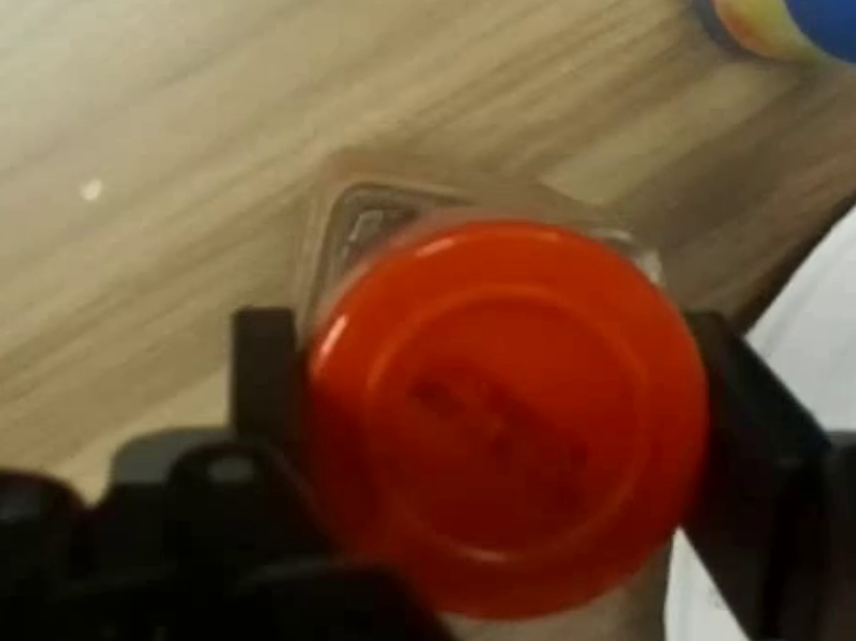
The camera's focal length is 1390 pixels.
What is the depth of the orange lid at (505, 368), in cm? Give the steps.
Physical size: about 4.2 cm
Edge pixels: (505, 221), (505, 617)
Apparent size = 617 - 221 = 396 px
Distance = focal length * physical size / apparent size = 1390 * 4.2 / 396 = 14.7 cm
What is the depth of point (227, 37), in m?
0.27
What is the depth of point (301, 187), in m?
0.27
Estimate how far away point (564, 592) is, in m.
0.15
